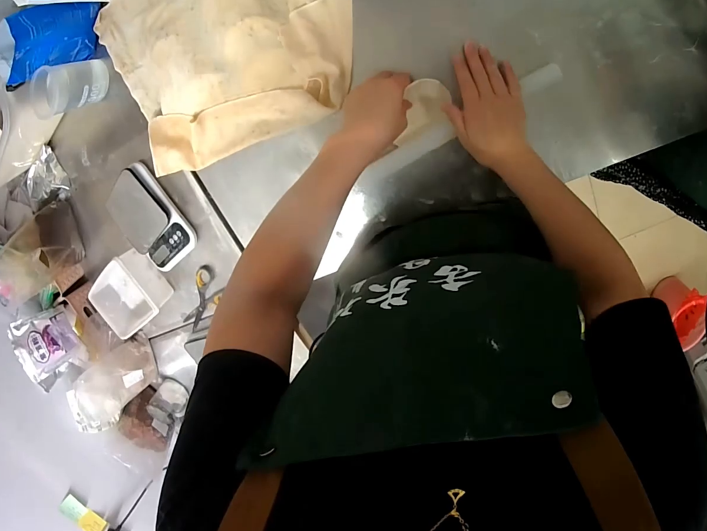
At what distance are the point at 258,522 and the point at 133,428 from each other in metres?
0.91

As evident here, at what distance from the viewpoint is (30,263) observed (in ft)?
1.81

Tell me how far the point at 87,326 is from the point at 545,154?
1027mm

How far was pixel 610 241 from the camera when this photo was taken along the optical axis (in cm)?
31.1

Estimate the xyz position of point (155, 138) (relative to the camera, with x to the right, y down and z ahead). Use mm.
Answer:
(-329, -214, 515)

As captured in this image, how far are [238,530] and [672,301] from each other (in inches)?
67.70

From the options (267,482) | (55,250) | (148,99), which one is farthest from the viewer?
(55,250)

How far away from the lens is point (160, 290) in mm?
666

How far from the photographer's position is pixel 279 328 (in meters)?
0.33

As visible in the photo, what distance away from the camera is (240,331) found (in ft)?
1.02

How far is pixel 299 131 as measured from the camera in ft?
1.70

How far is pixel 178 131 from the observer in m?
0.51

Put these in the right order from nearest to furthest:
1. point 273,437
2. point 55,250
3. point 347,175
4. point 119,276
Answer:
point 273,437, point 347,175, point 55,250, point 119,276

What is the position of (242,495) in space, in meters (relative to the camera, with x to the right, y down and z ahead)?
(-0.068, 0.145, 0.187)

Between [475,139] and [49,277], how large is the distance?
0.89 metres

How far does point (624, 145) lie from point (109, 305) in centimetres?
107.3

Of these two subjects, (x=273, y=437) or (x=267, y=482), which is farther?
(x=273, y=437)

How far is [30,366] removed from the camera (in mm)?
611

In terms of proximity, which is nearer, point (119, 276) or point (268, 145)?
point (268, 145)

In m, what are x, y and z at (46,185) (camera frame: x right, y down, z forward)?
(-0.712, -0.192, 0.603)

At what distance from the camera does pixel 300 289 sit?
344mm

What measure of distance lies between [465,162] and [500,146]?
4.59 inches

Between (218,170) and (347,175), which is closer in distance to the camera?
(347,175)
